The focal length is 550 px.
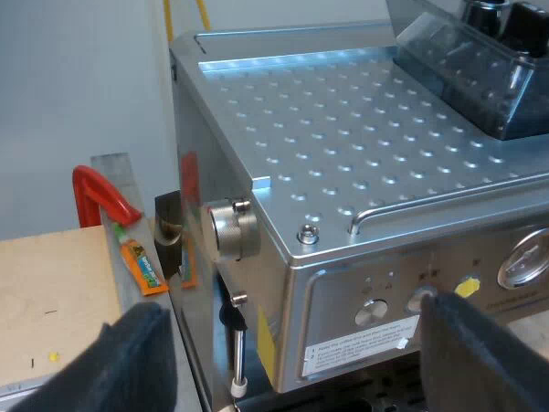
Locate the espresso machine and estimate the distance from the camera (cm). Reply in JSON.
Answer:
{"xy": [349, 138], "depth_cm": 33.0}

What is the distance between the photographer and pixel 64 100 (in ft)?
3.774

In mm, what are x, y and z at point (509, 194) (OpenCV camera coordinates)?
(123, -6, 291)

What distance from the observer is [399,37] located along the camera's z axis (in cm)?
41.1

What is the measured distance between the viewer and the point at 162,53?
115.1cm

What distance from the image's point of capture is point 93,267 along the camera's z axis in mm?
679

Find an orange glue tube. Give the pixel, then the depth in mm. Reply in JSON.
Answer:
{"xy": [143, 269], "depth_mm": 596}

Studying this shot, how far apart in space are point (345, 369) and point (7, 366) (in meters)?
0.403

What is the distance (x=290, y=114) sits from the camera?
0.349 m

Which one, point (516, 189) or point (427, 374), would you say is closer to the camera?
point (427, 374)

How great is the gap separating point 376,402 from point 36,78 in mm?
931

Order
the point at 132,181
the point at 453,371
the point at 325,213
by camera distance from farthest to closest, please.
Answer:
the point at 132,181 → the point at 325,213 → the point at 453,371

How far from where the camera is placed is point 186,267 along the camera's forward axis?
512mm

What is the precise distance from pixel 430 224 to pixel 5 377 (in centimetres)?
47.2

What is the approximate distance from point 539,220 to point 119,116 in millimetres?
1043

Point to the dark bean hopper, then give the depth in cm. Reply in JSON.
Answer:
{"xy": [495, 75], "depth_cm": 32.9}

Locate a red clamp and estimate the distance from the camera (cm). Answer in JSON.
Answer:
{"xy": [98, 195], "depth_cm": 68.9}

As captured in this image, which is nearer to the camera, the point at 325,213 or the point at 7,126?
the point at 325,213

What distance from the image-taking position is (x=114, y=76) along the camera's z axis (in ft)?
3.773

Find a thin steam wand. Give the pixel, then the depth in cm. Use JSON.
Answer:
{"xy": [237, 348], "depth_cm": 43.2}

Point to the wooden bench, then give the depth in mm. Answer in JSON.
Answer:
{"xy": [38, 294], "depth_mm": 640}

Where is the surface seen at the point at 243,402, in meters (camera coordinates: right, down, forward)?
(-0.027, 0.171, 0.482)

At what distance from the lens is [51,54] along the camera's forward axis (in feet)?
3.573
